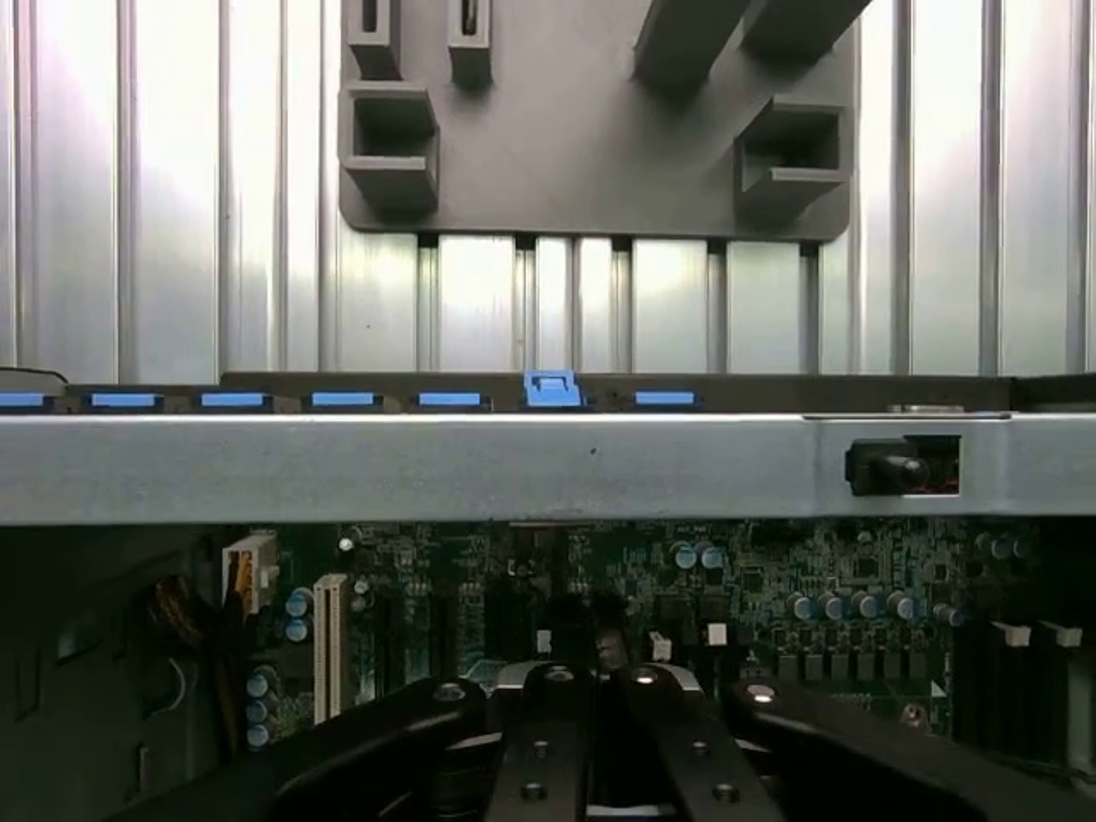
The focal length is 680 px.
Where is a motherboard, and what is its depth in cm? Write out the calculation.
Location: (850, 608)
Edges: (254, 638), (964, 622)
Span in the image = √((964 - 254)² + (638 - 622)²) = 710 px
Real span ≈ 27.2 cm
Depth = focal length · real span / span in the image = 680 · 27.2 / 710 = 26.1 cm
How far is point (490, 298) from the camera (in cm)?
28.0
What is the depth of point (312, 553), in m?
0.253
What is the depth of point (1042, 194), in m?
0.291
